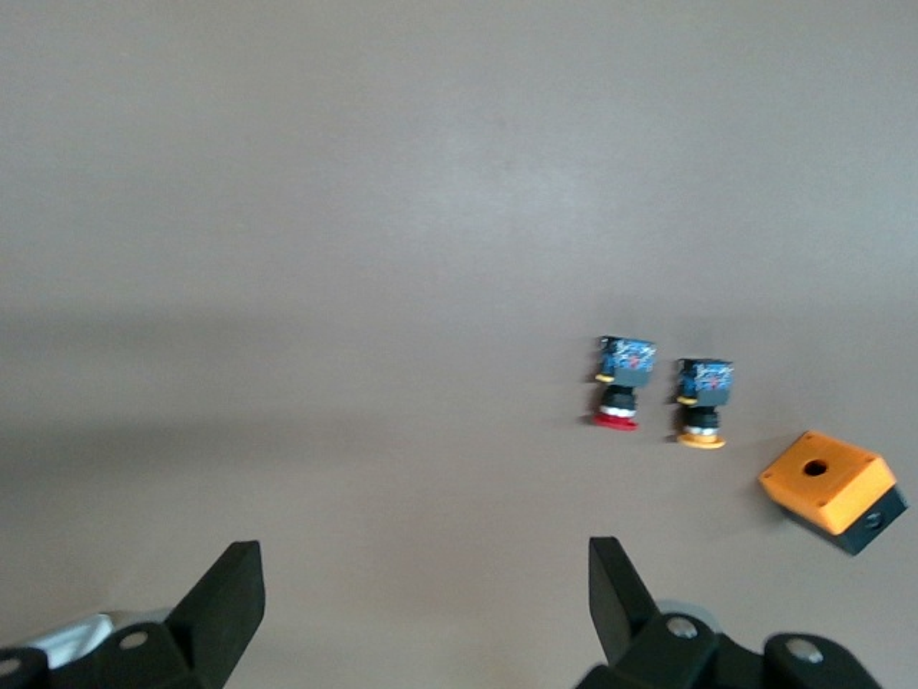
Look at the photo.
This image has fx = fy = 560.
Query: Side offset from my fingertips to the red button?
Result: 5.7 inches right
